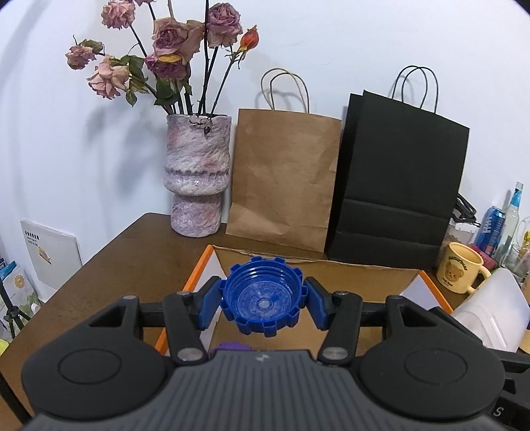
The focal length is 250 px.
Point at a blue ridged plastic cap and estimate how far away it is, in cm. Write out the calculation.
Position in the image: (263, 295)
Edges: (222, 294), (306, 299)
Apparent size = √((306 - 222)² + (299 - 294)²) = 84 px
Actual size ≈ 4.8 cm
Distance = focal length · actual size / apparent size = 250 · 4.8 / 84 = 14.3 cm
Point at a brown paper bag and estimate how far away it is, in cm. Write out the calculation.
Position in the image: (285, 178)
Edges: (234, 151), (336, 165)
Apparent size = √((336 - 234)² + (165 - 151)²) = 103 px
Actual size ≈ 20.2 cm
Distance = focal length · actual size / apparent size = 250 · 20.2 / 103 = 49.0 cm
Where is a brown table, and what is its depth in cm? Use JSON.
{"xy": [132, 252], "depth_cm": 40.2}
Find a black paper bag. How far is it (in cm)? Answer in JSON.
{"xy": [397, 186], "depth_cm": 40.3}
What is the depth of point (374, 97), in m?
0.36
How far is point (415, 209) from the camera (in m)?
0.41
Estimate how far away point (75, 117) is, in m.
0.51
